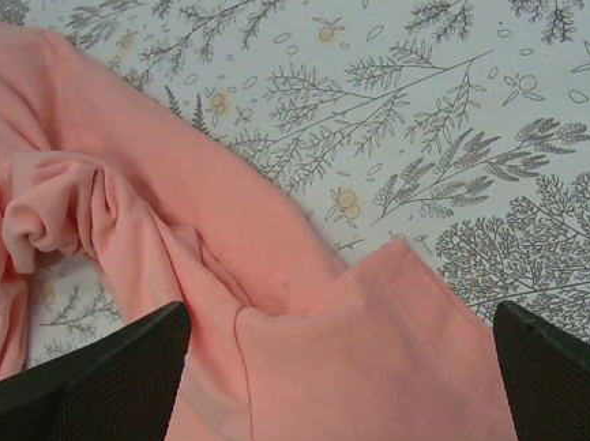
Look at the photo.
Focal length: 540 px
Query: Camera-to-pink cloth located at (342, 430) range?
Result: 232 mm.
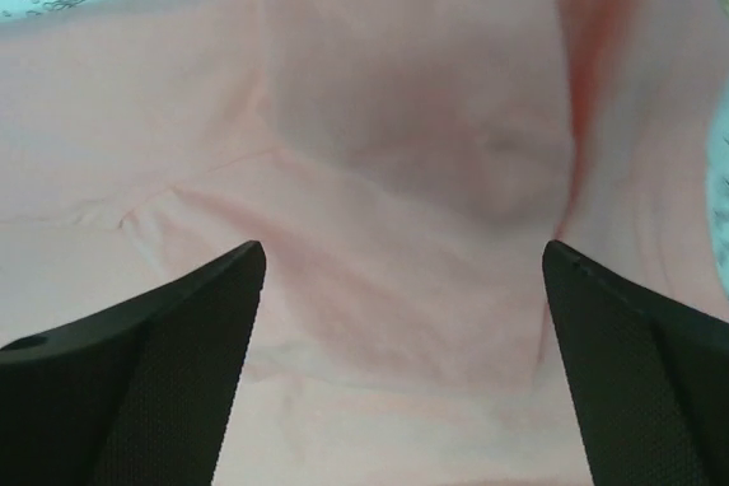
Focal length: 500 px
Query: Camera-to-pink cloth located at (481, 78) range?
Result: 185 mm.
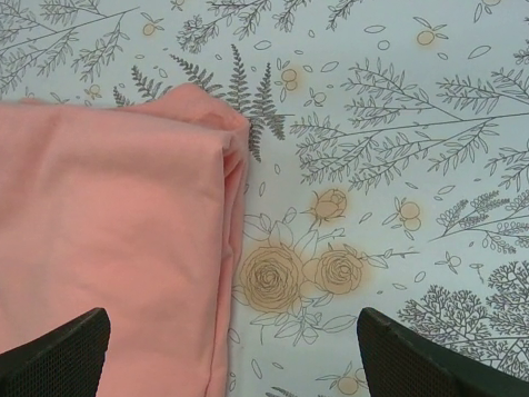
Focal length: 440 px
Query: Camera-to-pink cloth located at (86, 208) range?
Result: 265 mm.
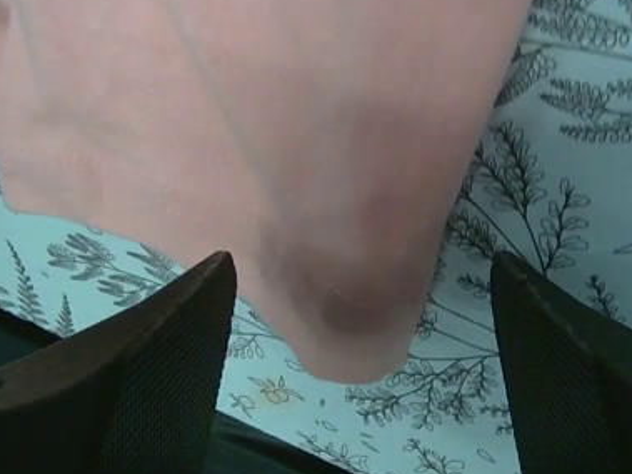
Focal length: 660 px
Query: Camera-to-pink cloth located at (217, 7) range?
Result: 146 mm.
